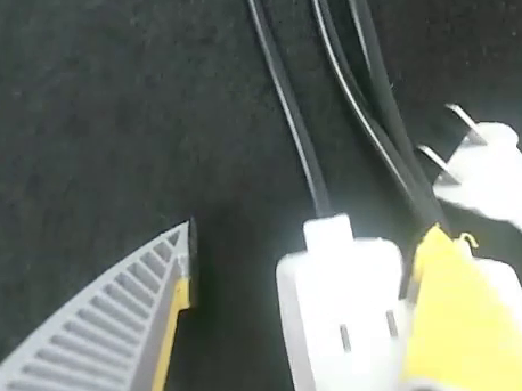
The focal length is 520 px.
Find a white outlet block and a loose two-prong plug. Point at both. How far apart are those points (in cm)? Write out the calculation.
White outlet block: pixel (340, 323), depth ≈ 10.3 cm
Loose two-prong plug: pixel (491, 179), depth ≈ 12.6 cm
Difference across the image ≈ 4.9 cm
Depth difference = 12.6 - 10.3 = 2.3 cm
Distance = sqrt(difference across the image^2 + depth difference^2) = sqrt(4.9^2 + 2.3^2) = 5.4 cm
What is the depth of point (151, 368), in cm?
9.1
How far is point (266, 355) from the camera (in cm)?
12.5
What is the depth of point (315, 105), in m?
0.125
